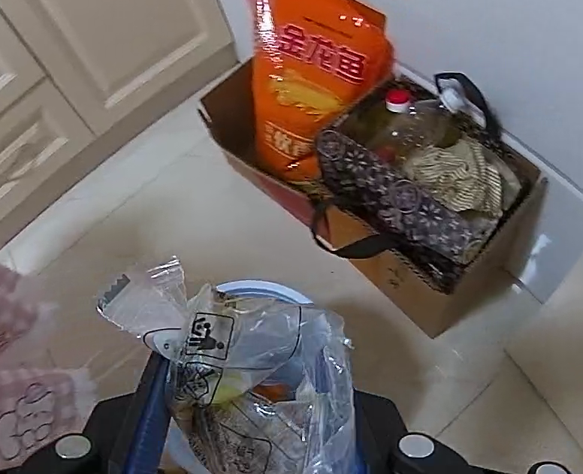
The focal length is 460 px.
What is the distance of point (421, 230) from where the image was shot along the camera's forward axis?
0.54 m

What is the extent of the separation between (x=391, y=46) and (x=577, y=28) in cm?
31.2

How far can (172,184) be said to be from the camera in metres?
1.01

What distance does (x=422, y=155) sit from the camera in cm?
59.9

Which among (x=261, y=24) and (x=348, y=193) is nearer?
(x=348, y=193)

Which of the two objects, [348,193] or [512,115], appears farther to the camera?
[348,193]

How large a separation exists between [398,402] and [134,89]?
86.8 cm

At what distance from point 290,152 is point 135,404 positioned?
0.73 meters

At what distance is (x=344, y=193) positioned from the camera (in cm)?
61.1

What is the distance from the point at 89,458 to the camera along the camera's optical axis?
0.233 ft

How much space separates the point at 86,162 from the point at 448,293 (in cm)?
89.2

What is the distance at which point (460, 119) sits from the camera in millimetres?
583

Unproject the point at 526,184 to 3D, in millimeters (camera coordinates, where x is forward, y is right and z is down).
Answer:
(555, 311, -69)

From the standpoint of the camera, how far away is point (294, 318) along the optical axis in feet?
0.40

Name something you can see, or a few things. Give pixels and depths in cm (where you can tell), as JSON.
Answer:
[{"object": "bin", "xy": [265, 291]}, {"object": "dark patterned bag", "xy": [400, 201], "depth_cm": 55.5}, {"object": "cardboard box", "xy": [435, 299]}, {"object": "clear plastic bag", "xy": [273, 442]}, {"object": "orange sack", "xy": [318, 81], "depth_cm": 70.2}]

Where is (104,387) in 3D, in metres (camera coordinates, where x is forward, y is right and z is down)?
(0.817, -0.358, 0.293)

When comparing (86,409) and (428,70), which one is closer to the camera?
(86,409)

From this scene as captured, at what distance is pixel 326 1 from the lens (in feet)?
2.07
